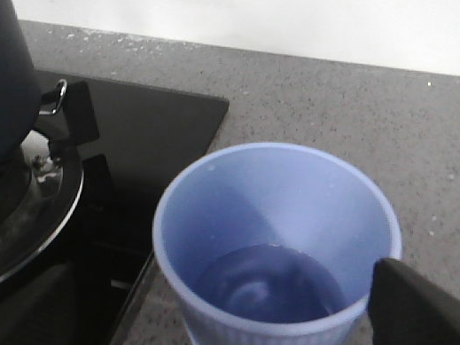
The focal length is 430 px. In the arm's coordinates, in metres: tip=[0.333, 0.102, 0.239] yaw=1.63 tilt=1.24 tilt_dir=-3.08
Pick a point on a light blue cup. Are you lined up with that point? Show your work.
Light blue cup: pixel (292, 196)
Spot straight below the gripper: (233, 329)
Offset right in the picture: about 0.027 m
Offset up in the picture: about 0.065 m
Picture right, in the arm's axes = (cos(yaw), sin(yaw)) = (cos(1.63), sin(1.63)) = (-0.059, 0.998)
Picture up, in the arm's axes = (-sin(yaw), cos(yaw)) = (-0.998, -0.059)
Move = offset right * picture right + offset up * picture up = 0.027 * (-0.059, 0.998) + 0.065 * (-0.998, -0.059) = (-0.066, 0.023) m
New position = tip + move = (0.333, 0.102) + (-0.066, 0.023) = (0.267, 0.125) m
Distance to move = sqrt((-0.066)^2 + 0.023^2) = 0.070 m
Lined up (within 0.02 m)? 0.070 >= 0.02, so no
